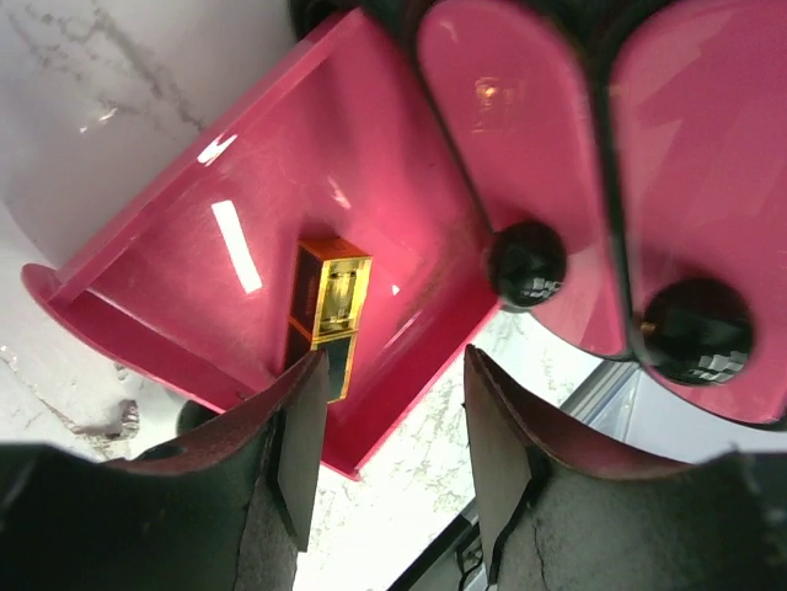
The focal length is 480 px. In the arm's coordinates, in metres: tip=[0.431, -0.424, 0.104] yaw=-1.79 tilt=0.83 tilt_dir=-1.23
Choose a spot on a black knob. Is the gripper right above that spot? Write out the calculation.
Black knob: at (697, 325)
Spot straight below the gripper: (267, 278)
Offset right in the image ~ 0.052 m
Offset up in the image ~ 0.019 m (measured parallel to the ground, though from here the point appears below the landing spot)
Image right, in the arm's axes = (cos(yaw), sin(yaw)) = (cos(-1.79), sin(-1.79)) = (-0.217, -0.976)
Image up, in the arm's axes = (-sin(yaw), cos(yaw)) = (0.976, -0.217)
Move = offset right * image right + offset up * image up = 0.052 * (-0.217, -0.976) + 0.019 * (0.976, -0.217) = (0.007, -0.055) m
Goal = tip + move = (0.431, -0.424) + (0.007, -0.055) = (0.438, -0.479) m
Distance to move = sqrt(0.007**2 + (-0.055)**2) = 0.055 m
Lined up (within 0.02 m)? 0.055 >= 0.02, so no
